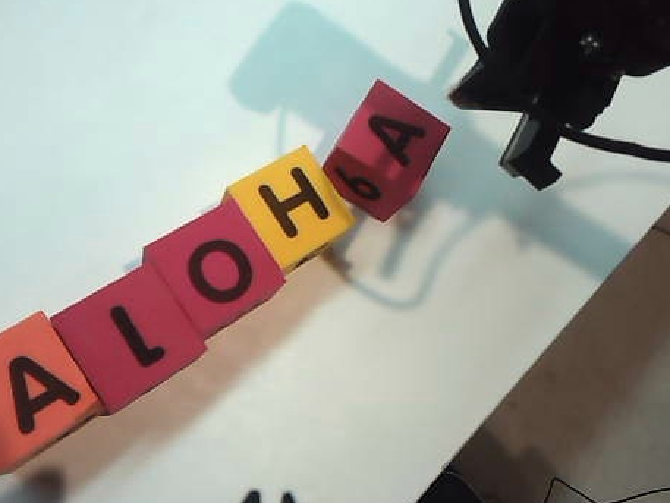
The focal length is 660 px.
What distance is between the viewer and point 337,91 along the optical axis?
422 mm

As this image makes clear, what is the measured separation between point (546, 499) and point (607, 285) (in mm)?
441

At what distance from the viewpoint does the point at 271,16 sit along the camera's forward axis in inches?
16.65

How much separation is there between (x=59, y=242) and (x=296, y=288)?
0.130 meters

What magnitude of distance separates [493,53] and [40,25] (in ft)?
0.843

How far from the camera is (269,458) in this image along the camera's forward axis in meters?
0.354

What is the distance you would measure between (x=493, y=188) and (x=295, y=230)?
16.3 centimetres

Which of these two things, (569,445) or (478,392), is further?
(569,445)

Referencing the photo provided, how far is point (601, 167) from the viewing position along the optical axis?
18.35 inches

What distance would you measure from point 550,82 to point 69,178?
25.2cm

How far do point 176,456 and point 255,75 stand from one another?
22.6 centimetres

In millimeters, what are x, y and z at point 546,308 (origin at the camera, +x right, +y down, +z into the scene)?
(134, 36, 425)

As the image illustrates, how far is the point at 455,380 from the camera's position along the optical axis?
0.395 m

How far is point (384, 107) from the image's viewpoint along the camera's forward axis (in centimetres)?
36.6

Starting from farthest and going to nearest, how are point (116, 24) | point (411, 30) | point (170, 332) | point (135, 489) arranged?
point (411, 30) > point (116, 24) > point (135, 489) > point (170, 332)

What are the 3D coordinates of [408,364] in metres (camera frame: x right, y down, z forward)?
(0.043, 0.066, 0.389)

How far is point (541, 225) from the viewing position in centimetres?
44.0

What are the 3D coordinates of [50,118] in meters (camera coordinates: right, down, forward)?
(-0.157, -0.074, 0.368)

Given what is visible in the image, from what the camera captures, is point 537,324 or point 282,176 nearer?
point 282,176

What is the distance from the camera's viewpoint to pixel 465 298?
411 mm

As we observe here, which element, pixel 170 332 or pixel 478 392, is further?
pixel 478 392

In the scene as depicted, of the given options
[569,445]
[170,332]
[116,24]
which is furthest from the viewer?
[569,445]

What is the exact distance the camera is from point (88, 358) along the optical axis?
0.294 m
